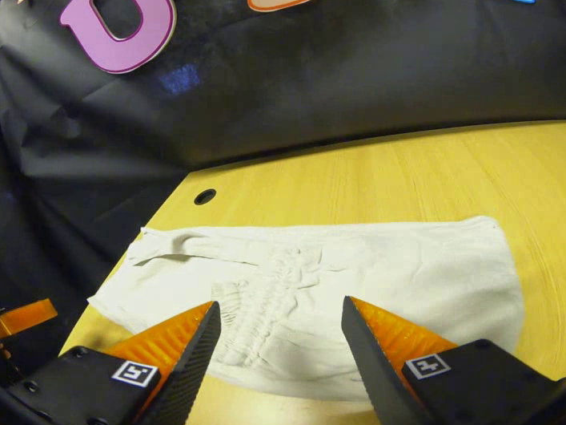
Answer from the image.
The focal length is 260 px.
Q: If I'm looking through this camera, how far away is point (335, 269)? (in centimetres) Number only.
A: 29.2
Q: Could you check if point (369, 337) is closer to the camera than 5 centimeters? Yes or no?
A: no
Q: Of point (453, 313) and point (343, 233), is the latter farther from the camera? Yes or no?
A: yes
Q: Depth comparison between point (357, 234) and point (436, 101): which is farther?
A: point (436, 101)
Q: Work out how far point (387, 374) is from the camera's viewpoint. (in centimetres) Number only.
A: 7.5
